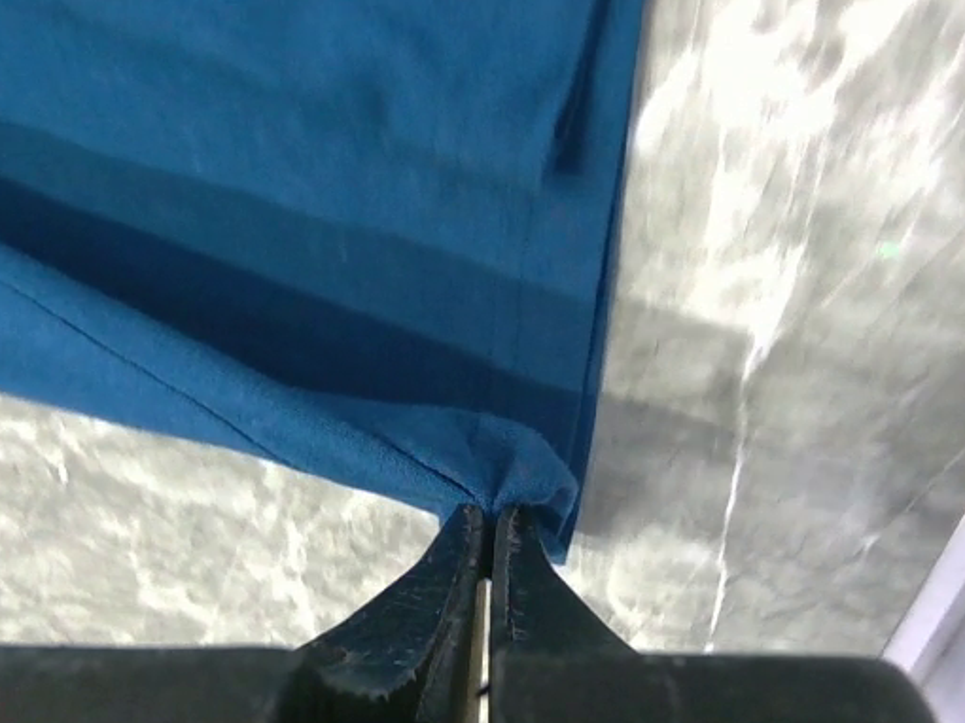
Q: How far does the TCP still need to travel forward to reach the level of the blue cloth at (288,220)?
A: 3.4 in
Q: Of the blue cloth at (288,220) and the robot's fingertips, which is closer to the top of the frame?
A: The blue cloth at (288,220)
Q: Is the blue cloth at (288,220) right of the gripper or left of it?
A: Left
